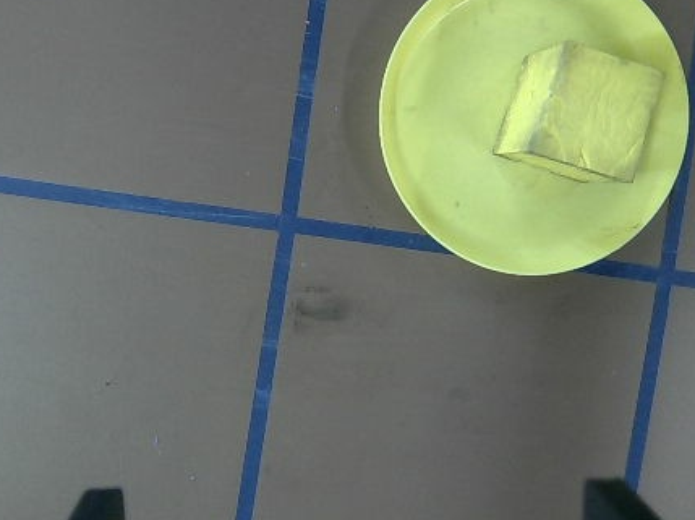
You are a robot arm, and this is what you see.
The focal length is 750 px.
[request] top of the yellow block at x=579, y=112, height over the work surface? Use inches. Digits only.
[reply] 2.5
